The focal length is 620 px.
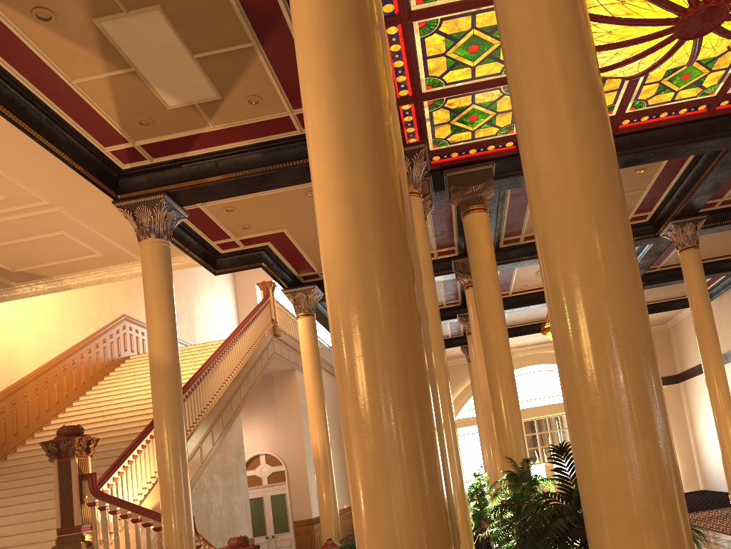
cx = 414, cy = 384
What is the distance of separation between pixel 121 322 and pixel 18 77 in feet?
37.4

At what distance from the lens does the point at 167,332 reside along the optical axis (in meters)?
7.44

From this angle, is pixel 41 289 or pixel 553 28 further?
pixel 41 289

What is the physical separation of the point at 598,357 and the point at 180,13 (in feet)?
16.7

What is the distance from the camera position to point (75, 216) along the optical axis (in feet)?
28.3

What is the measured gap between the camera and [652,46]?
18.9 feet

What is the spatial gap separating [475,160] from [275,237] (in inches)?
139

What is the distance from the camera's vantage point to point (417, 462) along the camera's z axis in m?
2.17

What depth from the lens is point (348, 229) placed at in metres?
2.27

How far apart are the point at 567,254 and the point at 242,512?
1149cm

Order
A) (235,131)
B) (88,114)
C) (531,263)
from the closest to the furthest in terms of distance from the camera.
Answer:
(88,114)
(235,131)
(531,263)

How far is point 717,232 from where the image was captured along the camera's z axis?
43.6ft

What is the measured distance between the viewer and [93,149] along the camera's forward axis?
688 cm

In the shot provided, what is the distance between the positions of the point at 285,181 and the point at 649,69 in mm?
4260

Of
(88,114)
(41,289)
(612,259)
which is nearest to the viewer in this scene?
(612,259)

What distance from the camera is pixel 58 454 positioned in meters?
7.33

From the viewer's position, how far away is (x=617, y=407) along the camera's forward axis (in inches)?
82.6

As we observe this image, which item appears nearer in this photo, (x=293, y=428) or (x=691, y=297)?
(x=691, y=297)

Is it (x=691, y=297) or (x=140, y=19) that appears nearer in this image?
(x=140, y=19)

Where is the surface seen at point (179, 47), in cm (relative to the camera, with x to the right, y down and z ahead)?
(-217, -305, 562)

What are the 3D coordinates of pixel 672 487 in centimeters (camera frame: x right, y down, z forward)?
(87, 34, 208)

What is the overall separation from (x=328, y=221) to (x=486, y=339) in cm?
572

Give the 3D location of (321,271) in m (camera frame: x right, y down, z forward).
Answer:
(-1.81, -2.17, 11.91)
